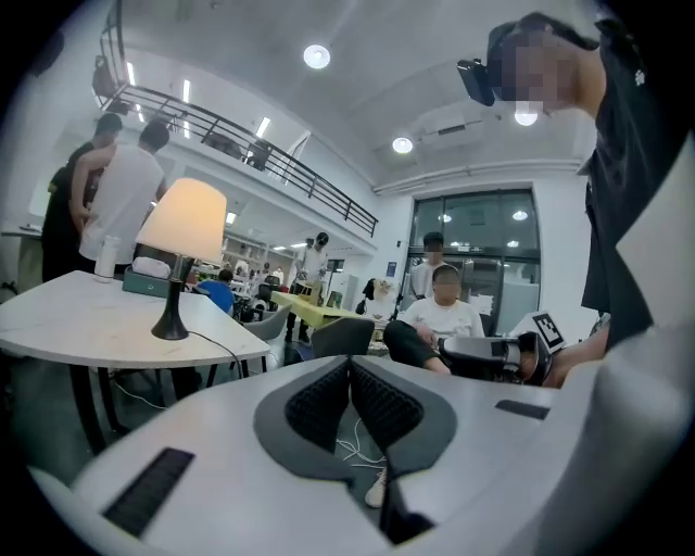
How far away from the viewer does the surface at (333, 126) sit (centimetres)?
I'd estimate 335.1 centimetres.

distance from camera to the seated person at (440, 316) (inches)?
The camera is 40.7 inches from the seated person at (440, 316).

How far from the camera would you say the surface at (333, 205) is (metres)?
Roughly 4.132 metres.

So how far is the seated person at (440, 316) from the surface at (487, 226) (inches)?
I get 156.1 inches.

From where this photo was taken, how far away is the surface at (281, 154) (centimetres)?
293.4 centimetres, roughly.

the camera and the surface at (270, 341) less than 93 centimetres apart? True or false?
False.

